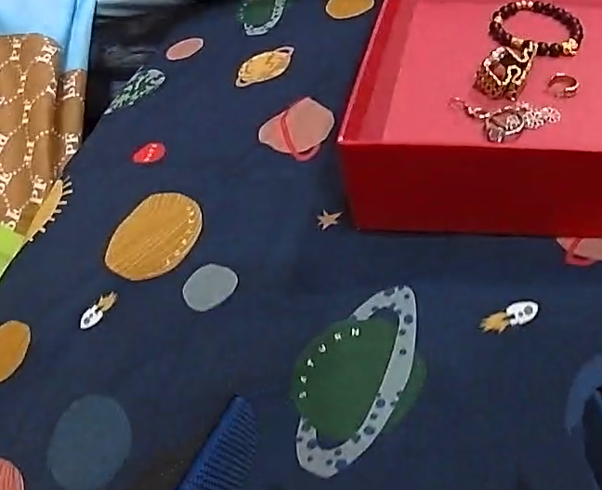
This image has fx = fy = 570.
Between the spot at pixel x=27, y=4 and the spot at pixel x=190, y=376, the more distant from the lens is the spot at pixel x=27, y=4.
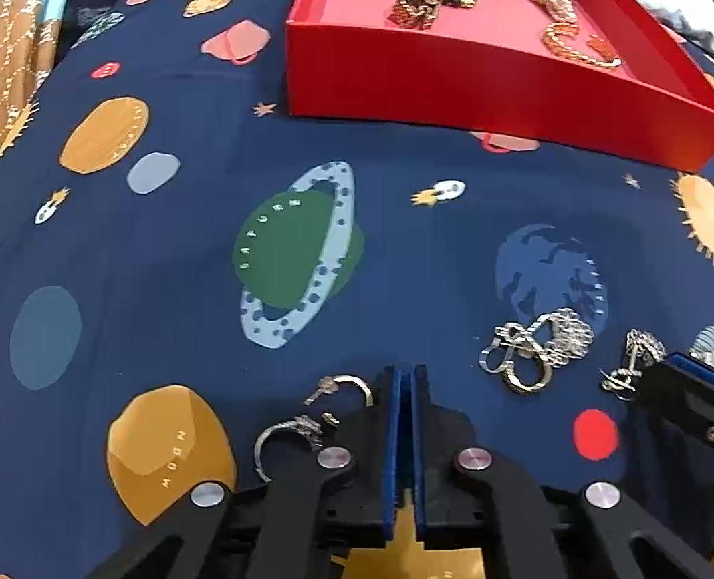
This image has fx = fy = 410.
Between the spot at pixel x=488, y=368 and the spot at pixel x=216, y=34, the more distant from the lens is the spot at pixel x=216, y=34.
